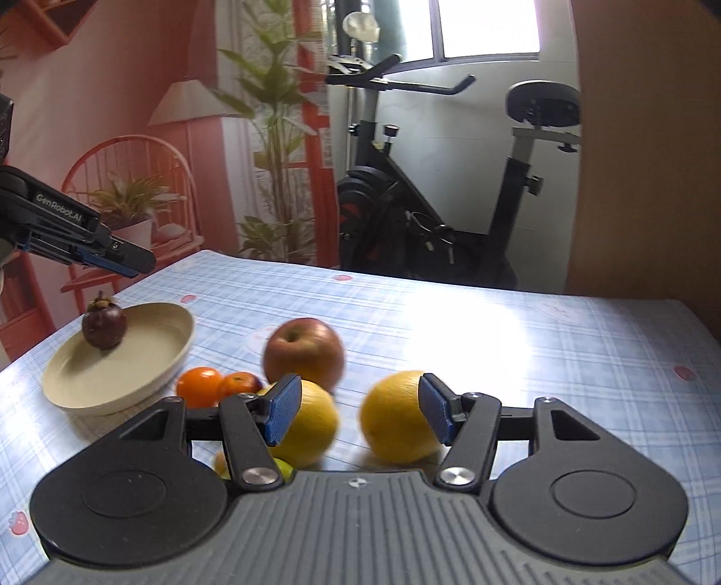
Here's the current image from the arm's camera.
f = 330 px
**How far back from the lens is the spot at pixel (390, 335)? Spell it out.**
Thirty-four centimetres.

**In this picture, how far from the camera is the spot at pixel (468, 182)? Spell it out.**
One hundred nineteen centimetres.

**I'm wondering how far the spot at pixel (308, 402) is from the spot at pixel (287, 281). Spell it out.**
Thirty-one centimetres.

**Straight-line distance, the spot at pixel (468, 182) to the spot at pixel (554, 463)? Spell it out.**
One hundred twenty-nine centimetres.

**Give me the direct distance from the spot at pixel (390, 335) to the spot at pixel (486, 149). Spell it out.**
One hundred four centimetres.

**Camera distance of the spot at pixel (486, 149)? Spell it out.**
One hundred nine centimetres.

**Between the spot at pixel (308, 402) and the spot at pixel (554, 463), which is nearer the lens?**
The spot at pixel (554, 463).

